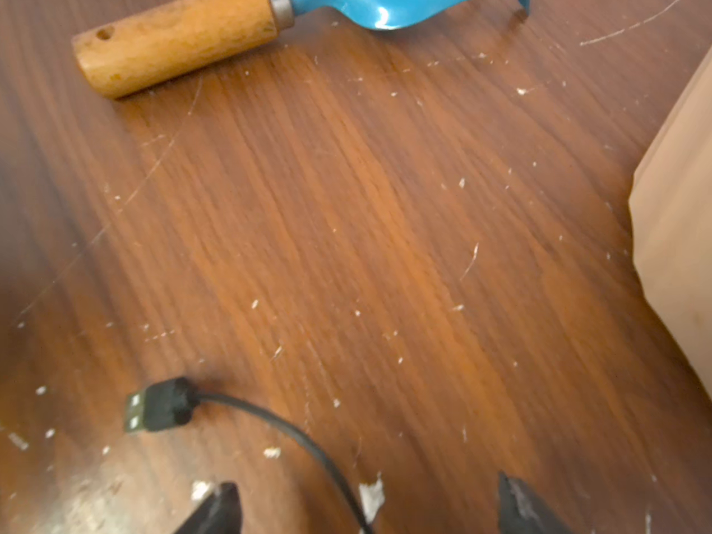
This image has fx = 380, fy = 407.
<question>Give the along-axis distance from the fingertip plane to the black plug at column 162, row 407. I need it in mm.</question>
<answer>roughly 26 mm</answer>
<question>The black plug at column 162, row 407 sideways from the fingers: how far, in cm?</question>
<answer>6.1 cm to the left</answer>
